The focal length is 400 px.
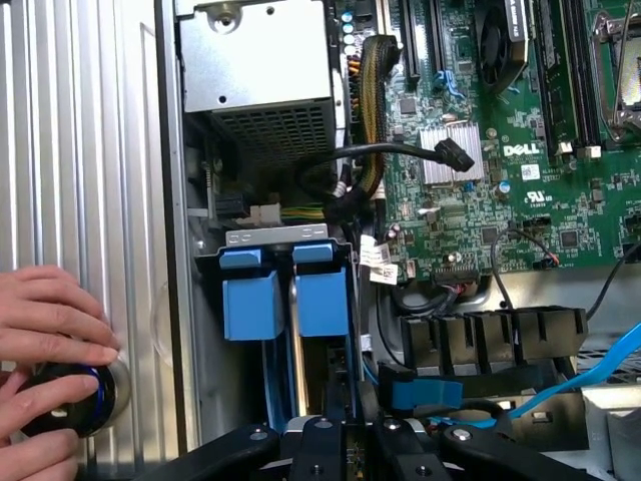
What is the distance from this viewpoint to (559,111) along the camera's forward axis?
0.955 ft

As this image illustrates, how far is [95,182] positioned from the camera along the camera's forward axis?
353 millimetres

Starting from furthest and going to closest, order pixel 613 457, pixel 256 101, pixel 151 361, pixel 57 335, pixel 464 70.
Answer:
pixel 151 361 → pixel 464 70 → pixel 57 335 → pixel 613 457 → pixel 256 101

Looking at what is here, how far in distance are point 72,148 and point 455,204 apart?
33.9 centimetres

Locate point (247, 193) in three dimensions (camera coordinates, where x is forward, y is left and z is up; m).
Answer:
(0.231, 0.042, 0.030)

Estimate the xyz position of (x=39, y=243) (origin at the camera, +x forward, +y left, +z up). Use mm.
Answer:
(351, 252, 2)

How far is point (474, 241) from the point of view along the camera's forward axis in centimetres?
30.4

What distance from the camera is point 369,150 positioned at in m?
0.228

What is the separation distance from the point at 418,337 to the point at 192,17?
199mm

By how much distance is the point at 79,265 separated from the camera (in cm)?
34.8

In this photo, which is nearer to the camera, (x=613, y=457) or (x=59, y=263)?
(x=613, y=457)

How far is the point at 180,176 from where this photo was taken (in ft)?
0.540

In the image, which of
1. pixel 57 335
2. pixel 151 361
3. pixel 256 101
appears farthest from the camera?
pixel 151 361

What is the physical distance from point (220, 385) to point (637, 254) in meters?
0.311

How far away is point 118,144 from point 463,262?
1.032ft

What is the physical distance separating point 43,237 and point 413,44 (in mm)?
360

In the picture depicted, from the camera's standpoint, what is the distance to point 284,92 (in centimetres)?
16.7

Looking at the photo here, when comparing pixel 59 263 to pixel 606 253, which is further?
pixel 59 263

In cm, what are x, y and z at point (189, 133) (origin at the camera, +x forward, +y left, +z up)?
(17.7, 5.9, 5.0)

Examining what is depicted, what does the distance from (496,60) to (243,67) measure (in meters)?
0.187

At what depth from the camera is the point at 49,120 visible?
1.178 ft

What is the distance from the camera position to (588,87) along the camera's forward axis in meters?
0.298

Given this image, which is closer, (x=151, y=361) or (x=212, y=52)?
(x=212, y=52)
